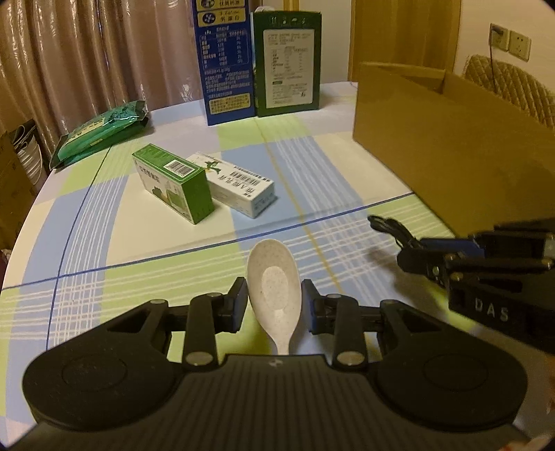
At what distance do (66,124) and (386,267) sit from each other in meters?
1.608

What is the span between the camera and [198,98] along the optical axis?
4.103ft

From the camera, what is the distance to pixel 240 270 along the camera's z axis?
0.747 feet

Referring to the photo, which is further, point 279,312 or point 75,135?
point 75,135

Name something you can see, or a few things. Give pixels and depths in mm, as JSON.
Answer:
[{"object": "white speckled spoon", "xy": [276, 273], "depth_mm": 160}, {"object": "white box", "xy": [232, 184], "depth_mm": 270}, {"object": "tall blue carton", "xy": [225, 63], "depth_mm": 370}, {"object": "green packet", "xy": [100, 131], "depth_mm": 389}, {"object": "open cardboard box", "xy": [450, 145], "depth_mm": 213}, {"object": "dark green carton", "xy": [288, 59], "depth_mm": 391}]

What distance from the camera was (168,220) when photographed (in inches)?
10.78

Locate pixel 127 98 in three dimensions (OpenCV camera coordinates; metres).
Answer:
(-0.769, -0.641, 1.079)

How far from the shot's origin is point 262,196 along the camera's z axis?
26.6cm

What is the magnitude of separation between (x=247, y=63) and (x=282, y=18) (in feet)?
0.334

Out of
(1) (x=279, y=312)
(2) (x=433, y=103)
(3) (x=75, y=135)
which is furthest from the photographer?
(3) (x=75, y=135)

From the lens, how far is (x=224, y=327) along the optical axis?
10.4cm

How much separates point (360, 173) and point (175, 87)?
49.36 inches

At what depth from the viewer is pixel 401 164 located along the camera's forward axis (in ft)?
0.988

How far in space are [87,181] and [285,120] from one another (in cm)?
36.3

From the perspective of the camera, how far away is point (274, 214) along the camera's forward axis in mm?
276

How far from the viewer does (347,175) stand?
0.324 metres

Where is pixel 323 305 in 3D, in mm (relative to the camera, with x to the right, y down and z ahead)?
(21, 36, 108)

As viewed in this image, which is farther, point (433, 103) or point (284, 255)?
point (433, 103)
